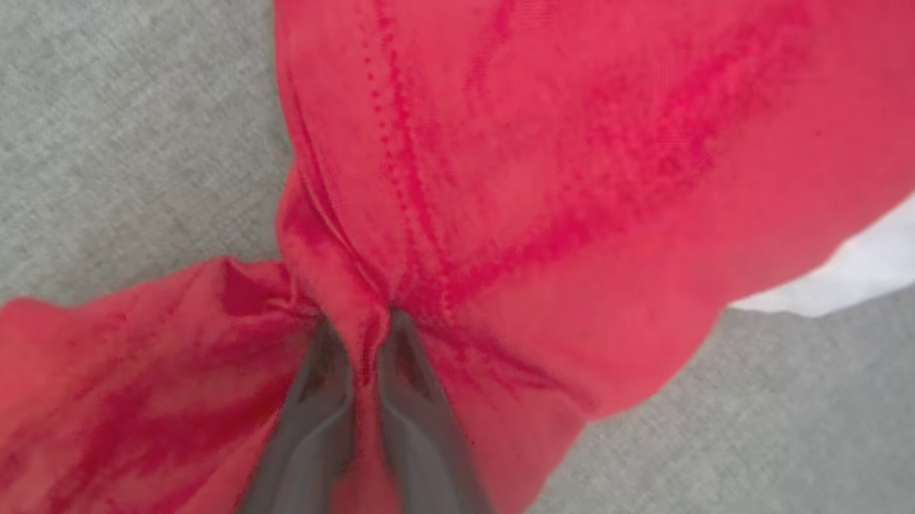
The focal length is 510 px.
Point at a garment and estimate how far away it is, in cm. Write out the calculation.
Location: (610, 114)
Edge pixels: (275, 5), (607, 414)
Apparent size = √((607 − 275)² + (414 − 5)²) = 527 px
Real size ≈ 10.6 cm
Depth = focal length × real size ÷ apparent size = 510 × 10.6 ÷ 527 = 10.3 cm
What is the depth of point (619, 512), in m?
0.111
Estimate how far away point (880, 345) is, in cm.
12.5
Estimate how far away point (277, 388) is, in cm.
9.6
